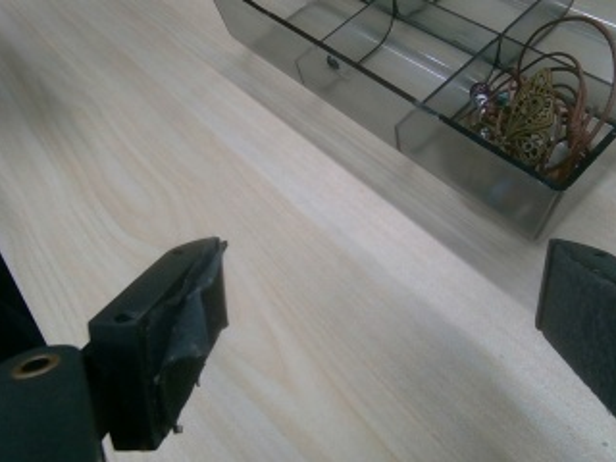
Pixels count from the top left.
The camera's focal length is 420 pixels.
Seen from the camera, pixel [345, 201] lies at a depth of 0.17 metres.
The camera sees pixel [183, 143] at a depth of 0.21 metres.
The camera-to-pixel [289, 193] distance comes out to 0.18 metres.
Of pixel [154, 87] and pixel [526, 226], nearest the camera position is pixel [526, 226].
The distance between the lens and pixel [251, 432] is 0.14 metres.
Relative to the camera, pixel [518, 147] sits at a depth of 0.14 metres.
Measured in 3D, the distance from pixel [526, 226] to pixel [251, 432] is 0.11 metres.
